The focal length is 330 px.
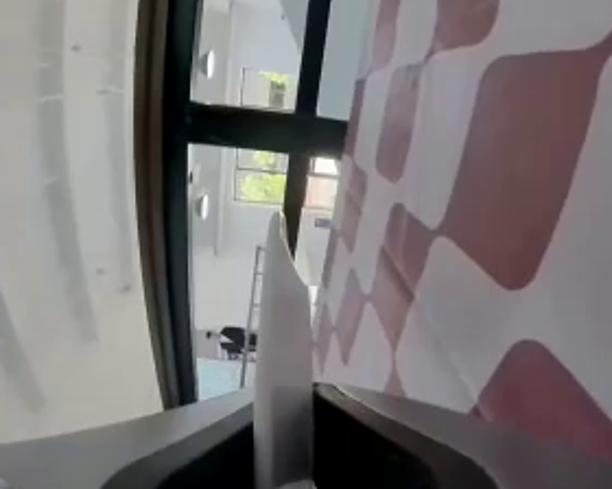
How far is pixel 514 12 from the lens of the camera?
10.3 cm

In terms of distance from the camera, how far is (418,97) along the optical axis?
0.642 feet

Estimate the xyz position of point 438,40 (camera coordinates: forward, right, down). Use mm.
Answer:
(169, 79, -121)

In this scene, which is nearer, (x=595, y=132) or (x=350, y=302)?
(x=595, y=132)

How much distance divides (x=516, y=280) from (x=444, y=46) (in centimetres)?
13.7

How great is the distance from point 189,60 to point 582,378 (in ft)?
1.597

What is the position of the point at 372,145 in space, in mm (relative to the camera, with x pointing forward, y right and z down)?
(282, 59, -88)

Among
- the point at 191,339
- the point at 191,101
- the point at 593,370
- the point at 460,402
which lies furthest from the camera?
the point at 191,339

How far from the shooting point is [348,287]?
32.7 centimetres

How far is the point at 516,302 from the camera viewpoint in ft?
0.352

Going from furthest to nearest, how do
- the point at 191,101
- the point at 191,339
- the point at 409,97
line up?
1. the point at 191,339
2. the point at 191,101
3. the point at 409,97

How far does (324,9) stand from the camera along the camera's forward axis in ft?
1.260

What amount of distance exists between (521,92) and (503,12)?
0.042 meters

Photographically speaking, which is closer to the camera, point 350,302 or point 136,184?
point 350,302

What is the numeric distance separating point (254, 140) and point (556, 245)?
1.380 feet

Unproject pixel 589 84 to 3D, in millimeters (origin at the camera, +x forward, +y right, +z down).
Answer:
(75, 86, -47)

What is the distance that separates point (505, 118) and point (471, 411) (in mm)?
122

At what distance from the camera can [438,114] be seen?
0.560 feet

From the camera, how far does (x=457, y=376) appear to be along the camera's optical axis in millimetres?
137

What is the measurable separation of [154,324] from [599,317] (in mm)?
623

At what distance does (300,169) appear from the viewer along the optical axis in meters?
0.483

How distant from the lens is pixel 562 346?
84mm
